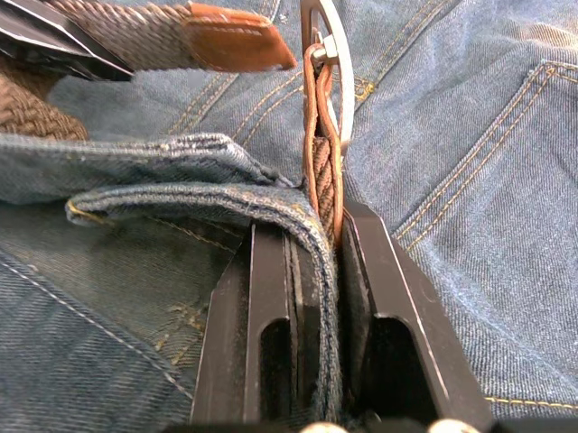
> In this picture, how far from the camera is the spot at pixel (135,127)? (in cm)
17.7 centimetres
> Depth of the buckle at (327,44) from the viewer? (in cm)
8.4 centimetres
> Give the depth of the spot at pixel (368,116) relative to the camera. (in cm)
14.9 centimetres
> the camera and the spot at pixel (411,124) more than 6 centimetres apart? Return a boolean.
true
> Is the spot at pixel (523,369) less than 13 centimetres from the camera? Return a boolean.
true
